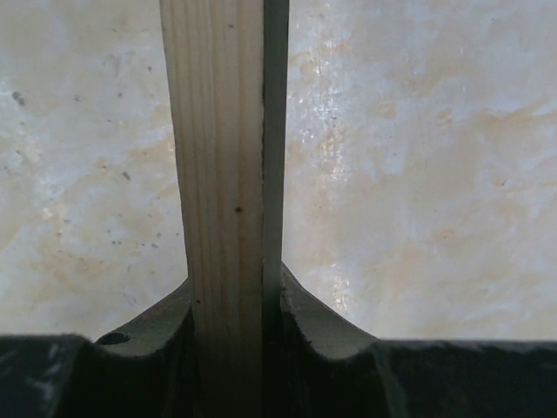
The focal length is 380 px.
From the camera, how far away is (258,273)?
0.073 m

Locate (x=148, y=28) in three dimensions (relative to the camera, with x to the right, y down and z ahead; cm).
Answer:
(-5.4, -7.5, 15.2)

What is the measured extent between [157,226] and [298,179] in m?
0.079

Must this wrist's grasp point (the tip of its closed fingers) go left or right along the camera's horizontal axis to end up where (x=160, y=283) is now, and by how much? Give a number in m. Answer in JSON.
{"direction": "left", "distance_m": 0.054}

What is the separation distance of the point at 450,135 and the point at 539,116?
0.043 metres

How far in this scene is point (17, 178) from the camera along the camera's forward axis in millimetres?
175

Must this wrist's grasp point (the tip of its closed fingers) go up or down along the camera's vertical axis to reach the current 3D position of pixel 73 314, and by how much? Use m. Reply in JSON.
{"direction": "down", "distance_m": 0.042}

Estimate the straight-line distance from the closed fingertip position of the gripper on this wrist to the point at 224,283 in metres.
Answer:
0.072

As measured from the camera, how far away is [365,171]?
0.194 meters

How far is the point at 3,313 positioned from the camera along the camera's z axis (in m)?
0.212

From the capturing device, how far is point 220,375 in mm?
87

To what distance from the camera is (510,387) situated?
0.032m

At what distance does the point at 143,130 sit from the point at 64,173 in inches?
1.81

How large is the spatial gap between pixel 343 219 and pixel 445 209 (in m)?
0.056

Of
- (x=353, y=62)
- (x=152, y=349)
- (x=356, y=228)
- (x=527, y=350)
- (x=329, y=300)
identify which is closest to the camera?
(x=527, y=350)

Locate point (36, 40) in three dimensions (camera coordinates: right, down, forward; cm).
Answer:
(-10.0, -7.0, 14.8)

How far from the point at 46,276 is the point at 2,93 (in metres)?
0.101

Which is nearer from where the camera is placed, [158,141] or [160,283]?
[158,141]

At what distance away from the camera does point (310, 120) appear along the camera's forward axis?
0.585ft

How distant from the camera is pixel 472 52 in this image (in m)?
0.172

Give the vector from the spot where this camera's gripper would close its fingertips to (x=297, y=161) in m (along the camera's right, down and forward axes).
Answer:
(0.023, -0.045, 0.039)

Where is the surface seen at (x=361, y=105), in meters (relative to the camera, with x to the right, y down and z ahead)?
(0.038, -0.048, 0.178)

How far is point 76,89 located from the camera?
0.522 feet

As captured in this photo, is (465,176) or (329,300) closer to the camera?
(465,176)

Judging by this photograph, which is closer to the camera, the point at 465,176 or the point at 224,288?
the point at 224,288

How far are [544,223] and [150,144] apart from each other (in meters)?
0.220

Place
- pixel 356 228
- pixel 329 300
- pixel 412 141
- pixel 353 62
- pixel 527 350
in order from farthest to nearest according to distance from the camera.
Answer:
pixel 329 300 > pixel 356 228 > pixel 412 141 > pixel 353 62 > pixel 527 350
